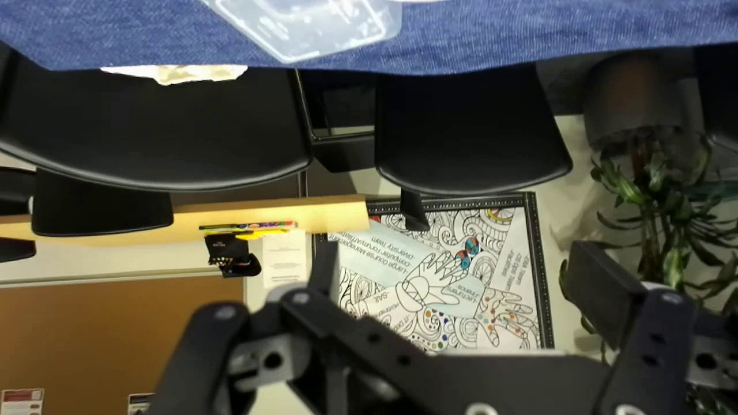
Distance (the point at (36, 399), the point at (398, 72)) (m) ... 2.97
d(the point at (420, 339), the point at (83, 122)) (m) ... 2.18
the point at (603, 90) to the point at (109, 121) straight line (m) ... 2.20
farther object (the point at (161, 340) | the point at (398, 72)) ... point at (161, 340)
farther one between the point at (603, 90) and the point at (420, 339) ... point at (420, 339)
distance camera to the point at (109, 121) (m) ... 0.71
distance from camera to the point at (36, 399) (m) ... 2.39
